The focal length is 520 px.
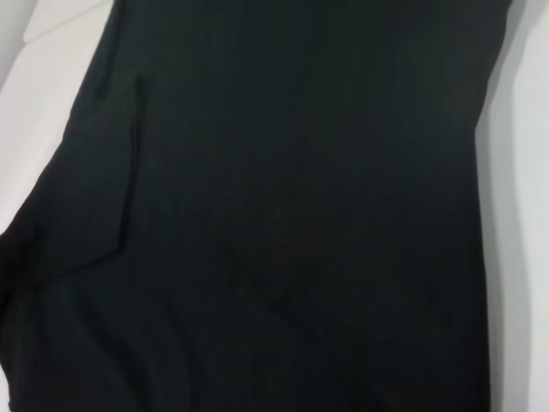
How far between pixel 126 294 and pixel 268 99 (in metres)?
0.17

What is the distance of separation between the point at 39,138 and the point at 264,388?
1.430ft

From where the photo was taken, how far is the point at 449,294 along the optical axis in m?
0.25

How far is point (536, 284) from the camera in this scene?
0.769 feet

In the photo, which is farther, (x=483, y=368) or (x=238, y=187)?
(x=238, y=187)

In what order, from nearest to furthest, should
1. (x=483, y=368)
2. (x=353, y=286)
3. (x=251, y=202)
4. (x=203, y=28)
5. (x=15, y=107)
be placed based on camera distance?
(x=483, y=368) → (x=353, y=286) → (x=251, y=202) → (x=203, y=28) → (x=15, y=107)

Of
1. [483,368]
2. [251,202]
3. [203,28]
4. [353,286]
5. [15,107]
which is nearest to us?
[483,368]

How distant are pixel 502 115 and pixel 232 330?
0.19 metres

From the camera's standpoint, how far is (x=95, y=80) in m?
0.54

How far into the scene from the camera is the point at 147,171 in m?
0.42

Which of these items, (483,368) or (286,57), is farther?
(286,57)

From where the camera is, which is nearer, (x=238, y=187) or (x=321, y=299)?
(x=321, y=299)

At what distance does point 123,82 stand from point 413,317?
1.205 ft

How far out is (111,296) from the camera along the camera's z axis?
38.8 cm

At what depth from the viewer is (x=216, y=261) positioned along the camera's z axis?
33.6 cm

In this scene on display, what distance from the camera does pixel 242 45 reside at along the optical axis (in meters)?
0.40

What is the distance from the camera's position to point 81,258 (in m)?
0.43

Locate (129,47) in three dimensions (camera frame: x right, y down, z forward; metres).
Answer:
(-0.149, -0.159, 0.520)

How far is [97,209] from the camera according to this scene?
17.36 inches

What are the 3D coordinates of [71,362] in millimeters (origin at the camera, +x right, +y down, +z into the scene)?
(-153, 114, 387)

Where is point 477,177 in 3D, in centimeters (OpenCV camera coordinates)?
(10.0, -1.5, 26.5)

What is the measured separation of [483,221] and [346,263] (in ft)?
0.24

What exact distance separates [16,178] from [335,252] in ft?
1.45
